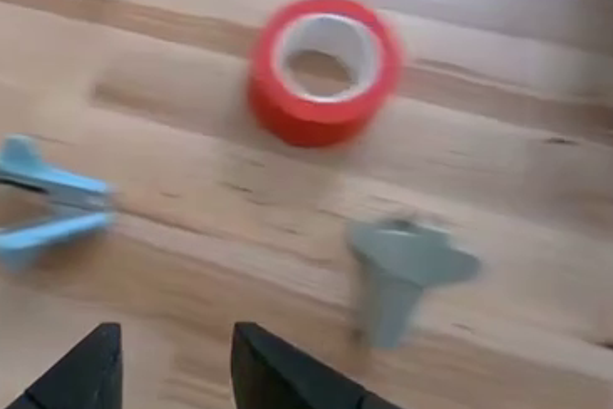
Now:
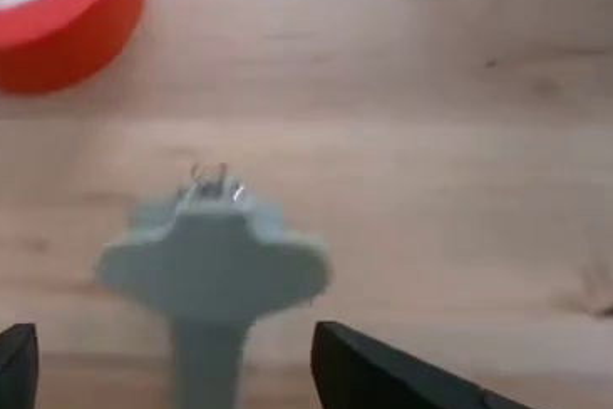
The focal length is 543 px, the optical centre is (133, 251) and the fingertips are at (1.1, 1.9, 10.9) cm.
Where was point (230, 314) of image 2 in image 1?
[420, 278]
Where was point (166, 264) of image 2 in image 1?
[405, 246]
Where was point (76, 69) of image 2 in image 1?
[334, 140]
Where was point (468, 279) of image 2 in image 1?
[530, 307]
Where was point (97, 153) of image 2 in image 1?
[333, 189]
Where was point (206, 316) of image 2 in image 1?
[408, 277]
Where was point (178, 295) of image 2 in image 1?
[399, 263]
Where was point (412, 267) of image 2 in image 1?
[502, 293]
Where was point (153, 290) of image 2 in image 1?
[387, 258]
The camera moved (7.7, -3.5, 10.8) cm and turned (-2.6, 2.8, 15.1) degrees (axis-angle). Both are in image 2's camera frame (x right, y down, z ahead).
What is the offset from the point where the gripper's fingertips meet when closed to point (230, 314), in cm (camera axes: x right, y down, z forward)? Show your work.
Match in image 1: (420, 278)
Lens distortion: small
Without the rotation = (420, 278) rotated by (2.6, -2.8, -15.1) degrees = (382, 183)
Shift in x = 382 - 230 = 152 px
Pixels from centre = 382 - 133 = 249 px
Depth = (focal length · move right - pixels from centre · move ahead) / shift = (543 · 7.7 - 249 · 10.8) / 152 = (4181.1 - 2689.2) / 152 = 1491.9 / 152 = 9.8 cm
Right of the camera = (x - centre x) · depth / focal length = (230 - 133) · 9.8 / 543 = 1.8 cm
Down from the camera = (y - centre y) · depth / focal length = (314 - 251) · 9.8 / 543 = 1.1 cm
From the fingertips = (right, down, depth) - fingertips = (1.8, 1.1, 9.8) - (1.1, 1.9, 10.9) = (0.7, -0.8, -1.1) cm
Between the fingers? maybe
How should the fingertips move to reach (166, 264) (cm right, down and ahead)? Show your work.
Match in image 1: (405, 246)
Lens distortion: small
Without the rotation = (405, 246) rotated by (2.6, -2.8, -15.1) degrees = (360, 156)
Shift in x = 360 - 166 = 194 px
Pixels from centre = 360 - 133 = 227 px
Depth = (focal length · move right - pixels from centre · move ahead) / shift = (543 · 7.7 - 227 · 10.8) / 194 = (4181.1 - 2451.6) / 194 = 1729.5 / 194 = 8.9 cm
Right of the camera = (x - centre x) · depth / focal length = (166 - 133) · 8.9 / 543 = 0.5 cm
Down from the camera = (y - centre y) · depth / focal length = (264 - 251) · 8.9 / 543 = 0.2 cm
From the fingertips = (right, down, depth) - fingertips = (0.5, 0.2, 8.9) - (1.1, 1.9, 10.9) = (-0.6, -1.7, -2.0) cm
Between the fingers? no
